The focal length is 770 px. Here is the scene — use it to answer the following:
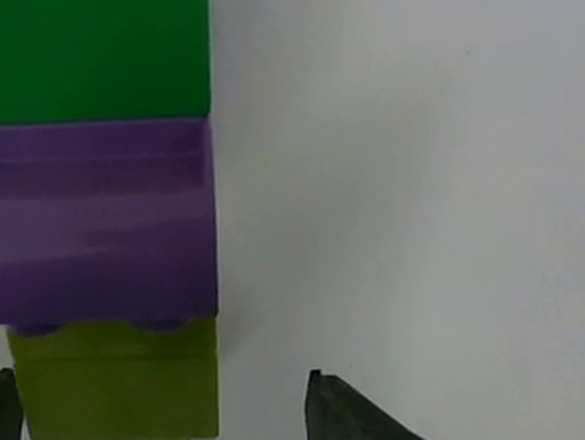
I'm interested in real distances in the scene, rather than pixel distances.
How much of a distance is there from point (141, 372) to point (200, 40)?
0.052m

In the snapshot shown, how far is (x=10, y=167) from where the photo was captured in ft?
0.306

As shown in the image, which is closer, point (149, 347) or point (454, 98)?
point (149, 347)

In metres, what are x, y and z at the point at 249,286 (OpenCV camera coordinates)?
(-0.009, 0.014, 0.165)

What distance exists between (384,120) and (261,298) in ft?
0.152

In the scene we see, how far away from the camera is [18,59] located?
8.9 cm

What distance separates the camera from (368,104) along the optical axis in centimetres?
14.7

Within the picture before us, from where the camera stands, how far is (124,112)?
96 millimetres

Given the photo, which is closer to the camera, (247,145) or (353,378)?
(247,145)

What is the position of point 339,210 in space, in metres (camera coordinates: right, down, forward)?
(0.009, -0.002, 0.158)

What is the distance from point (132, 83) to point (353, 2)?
0.185 ft

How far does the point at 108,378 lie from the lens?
0.115 m

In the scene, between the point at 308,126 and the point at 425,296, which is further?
the point at 425,296

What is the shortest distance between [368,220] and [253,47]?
1.70 inches

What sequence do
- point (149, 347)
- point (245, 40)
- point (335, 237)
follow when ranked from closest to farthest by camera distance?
point (149, 347) < point (245, 40) < point (335, 237)

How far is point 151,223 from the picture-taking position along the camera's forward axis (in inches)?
3.57

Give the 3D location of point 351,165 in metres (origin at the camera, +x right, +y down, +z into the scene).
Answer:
(0.011, -0.010, 0.153)

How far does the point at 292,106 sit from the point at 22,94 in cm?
6.3

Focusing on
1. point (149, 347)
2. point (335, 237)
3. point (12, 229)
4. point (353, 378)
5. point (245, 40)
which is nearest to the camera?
point (12, 229)

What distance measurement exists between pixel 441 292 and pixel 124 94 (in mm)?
99

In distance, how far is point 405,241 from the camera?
164mm

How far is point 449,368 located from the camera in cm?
18.3

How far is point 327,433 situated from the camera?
12.6 cm
